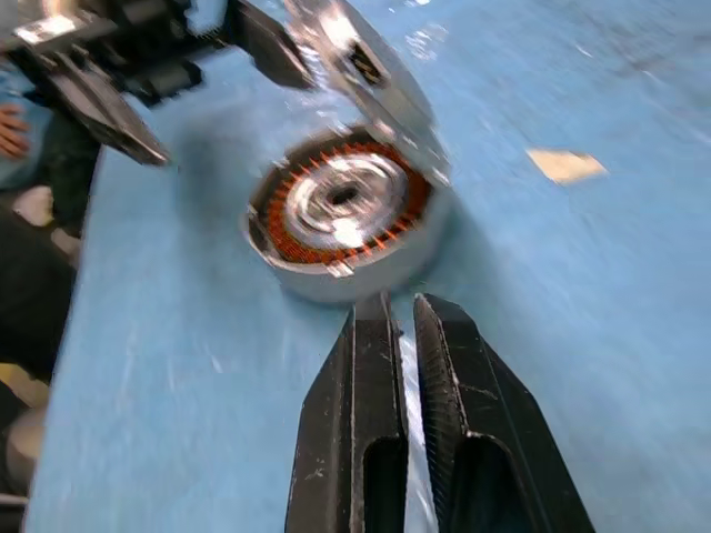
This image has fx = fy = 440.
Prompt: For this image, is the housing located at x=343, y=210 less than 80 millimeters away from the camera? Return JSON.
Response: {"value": false}

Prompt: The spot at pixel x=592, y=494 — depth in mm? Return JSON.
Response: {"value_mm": 128}

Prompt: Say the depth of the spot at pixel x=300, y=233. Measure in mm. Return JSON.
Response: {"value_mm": 195}

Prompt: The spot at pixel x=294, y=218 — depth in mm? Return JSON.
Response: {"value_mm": 202}

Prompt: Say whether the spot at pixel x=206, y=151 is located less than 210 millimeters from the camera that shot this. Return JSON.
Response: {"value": false}

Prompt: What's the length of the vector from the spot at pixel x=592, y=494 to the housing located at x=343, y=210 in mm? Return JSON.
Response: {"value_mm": 138}

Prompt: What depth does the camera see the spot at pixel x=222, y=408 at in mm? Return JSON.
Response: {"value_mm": 177}

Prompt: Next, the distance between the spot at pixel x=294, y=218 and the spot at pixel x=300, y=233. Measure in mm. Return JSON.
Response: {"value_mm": 10}

